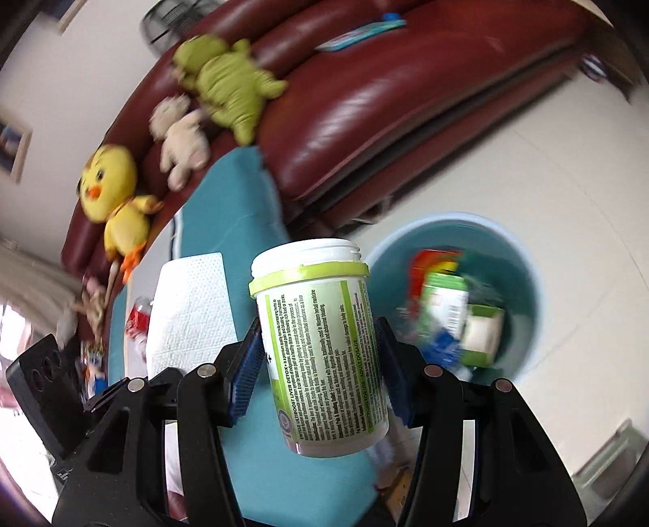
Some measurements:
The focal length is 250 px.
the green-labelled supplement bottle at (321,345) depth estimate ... 0.085 m
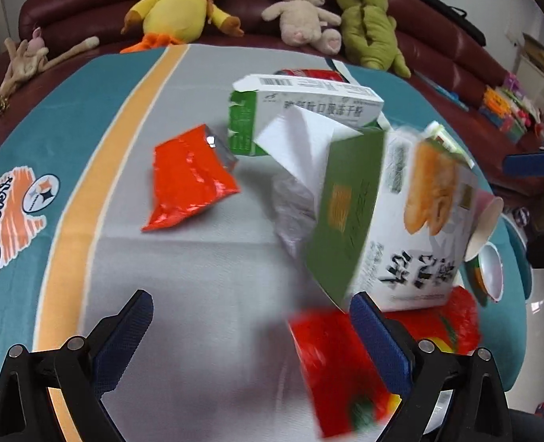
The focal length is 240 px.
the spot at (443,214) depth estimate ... 0.113 m
